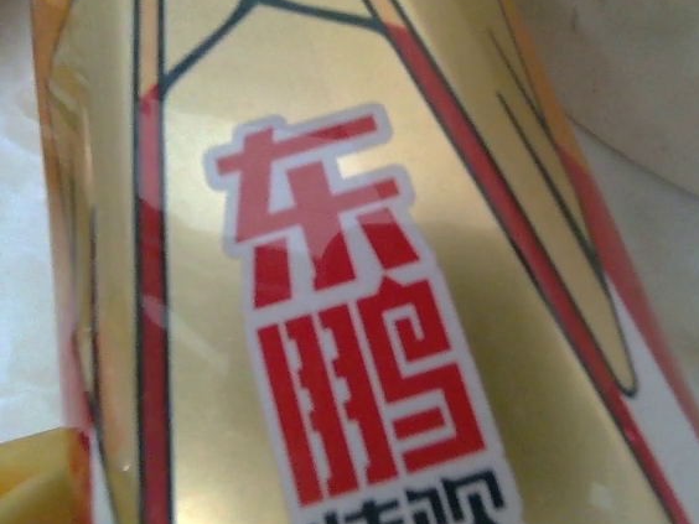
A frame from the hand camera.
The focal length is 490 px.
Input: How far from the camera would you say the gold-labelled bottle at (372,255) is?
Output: Approximately 3.8 cm.
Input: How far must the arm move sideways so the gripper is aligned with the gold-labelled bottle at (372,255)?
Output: Around 0.3 cm to the left.
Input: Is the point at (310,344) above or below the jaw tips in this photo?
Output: The point at (310,344) appears above the jaw tips in the photo.
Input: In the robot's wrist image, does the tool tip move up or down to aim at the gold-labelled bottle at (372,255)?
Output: In the picture, up.
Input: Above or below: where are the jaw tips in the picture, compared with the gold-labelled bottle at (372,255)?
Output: The jaw tips appear below the gold-labelled bottle at (372,255) in the picture.
